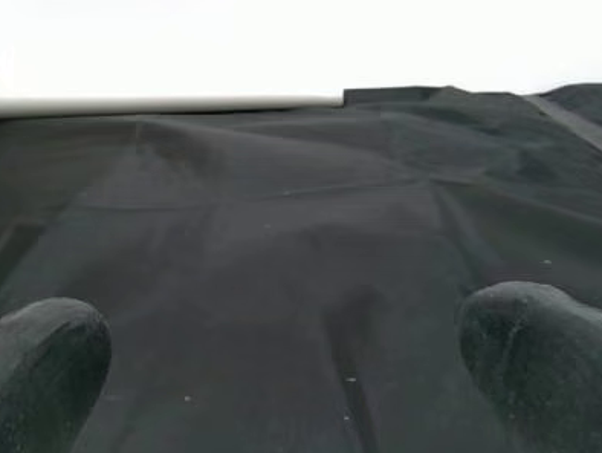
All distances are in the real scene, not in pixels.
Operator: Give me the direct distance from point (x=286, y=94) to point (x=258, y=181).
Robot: 241 mm.
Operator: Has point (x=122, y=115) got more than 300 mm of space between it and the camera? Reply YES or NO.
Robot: YES.
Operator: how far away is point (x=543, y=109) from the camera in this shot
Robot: 551 mm.
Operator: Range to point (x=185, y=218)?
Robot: 321 mm.
